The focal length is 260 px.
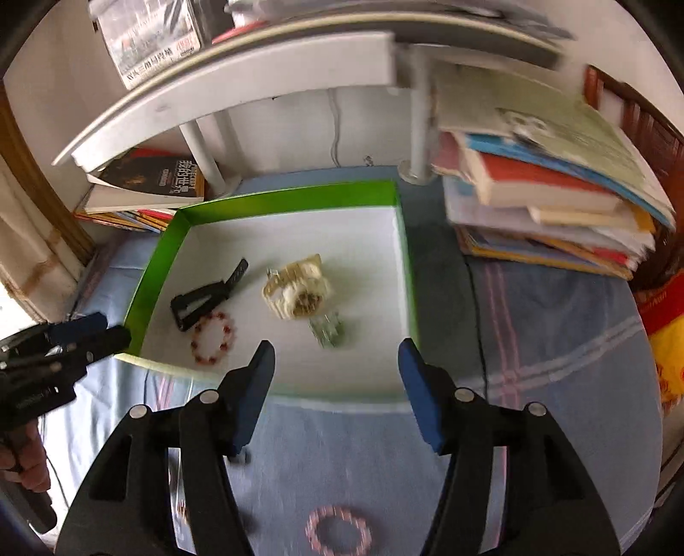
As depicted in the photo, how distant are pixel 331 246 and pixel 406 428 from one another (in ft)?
0.684

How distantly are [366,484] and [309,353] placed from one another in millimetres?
132

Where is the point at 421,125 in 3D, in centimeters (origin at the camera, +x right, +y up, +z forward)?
(11.0, 20.1, 29.4)

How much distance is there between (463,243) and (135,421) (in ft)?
0.988

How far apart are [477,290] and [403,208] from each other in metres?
0.149

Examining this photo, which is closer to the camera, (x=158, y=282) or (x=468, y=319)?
(x=468, y=319)

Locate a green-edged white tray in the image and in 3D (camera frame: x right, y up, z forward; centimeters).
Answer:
(278, 199), at (-6.7, 8.9, 28.1)

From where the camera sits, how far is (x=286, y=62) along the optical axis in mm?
86

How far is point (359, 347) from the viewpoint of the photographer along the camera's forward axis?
234mm

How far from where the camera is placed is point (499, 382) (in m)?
0.190

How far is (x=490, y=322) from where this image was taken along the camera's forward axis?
0.724 ft

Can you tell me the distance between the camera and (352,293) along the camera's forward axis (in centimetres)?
26.8

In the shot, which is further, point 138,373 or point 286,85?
point 138,373

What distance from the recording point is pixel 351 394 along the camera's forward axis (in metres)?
0.207

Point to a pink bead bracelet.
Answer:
(337, 530)

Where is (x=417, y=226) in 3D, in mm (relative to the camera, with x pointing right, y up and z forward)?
(96, 62, 307)

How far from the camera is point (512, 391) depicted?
0.183 meters

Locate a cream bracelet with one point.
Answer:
[297, 286]

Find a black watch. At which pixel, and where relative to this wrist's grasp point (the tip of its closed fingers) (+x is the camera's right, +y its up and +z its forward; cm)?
(205, 297), offset (-15.0, 1.5, 13.9)

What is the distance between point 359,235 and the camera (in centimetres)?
30.7

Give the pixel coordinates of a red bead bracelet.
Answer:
(213, 338)

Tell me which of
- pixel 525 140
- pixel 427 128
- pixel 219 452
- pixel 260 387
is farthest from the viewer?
pixel 427 128
